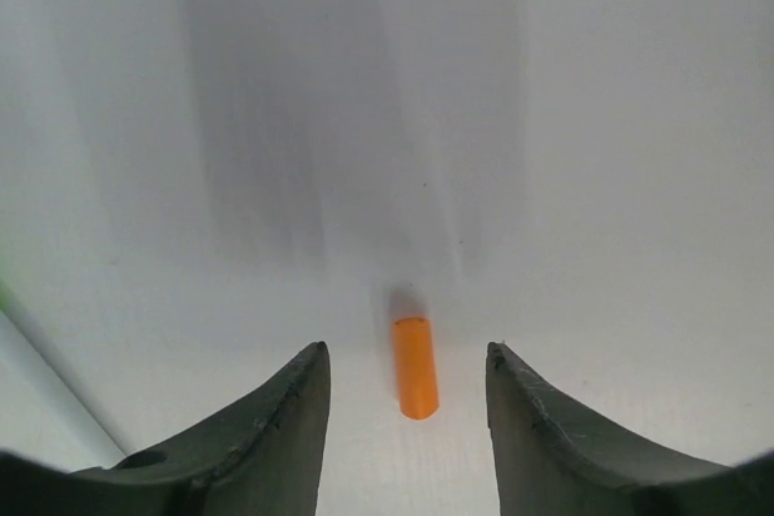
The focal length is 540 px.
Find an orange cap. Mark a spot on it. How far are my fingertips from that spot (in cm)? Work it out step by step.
Where the fingertips would meet: at (407, 353), depth ≈ 14.9 cm
Orange cap: at (412, 340), depth ≈ 16.9 cm
Forward = object depth - fingertip depth = 16.9 - 14.9 = 2.0 cm
Right of the fingertips ≈ 0.1 cm
Down from the fingertips ≈ -0.2 cm
Total distance = √(forward² + right² + down²) = √(2.0² + 0.1² + (-0.2)²) = 2.0 cm
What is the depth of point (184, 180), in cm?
16.3
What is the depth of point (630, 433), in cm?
8.5
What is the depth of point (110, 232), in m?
0.166
